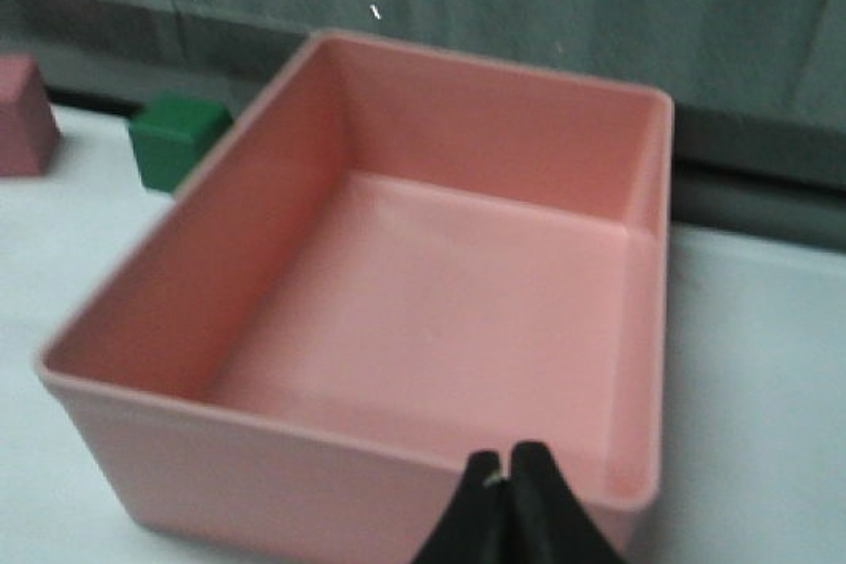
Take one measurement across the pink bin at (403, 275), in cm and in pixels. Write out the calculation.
True size ≈ 23.8 cm
Edges: (125, 262), (661, 360)
Size in the image = √((661 - 125)² + (360 - 262)²) = 545 px
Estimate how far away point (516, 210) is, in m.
0.576
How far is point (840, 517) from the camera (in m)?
0.403
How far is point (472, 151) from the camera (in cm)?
56.1
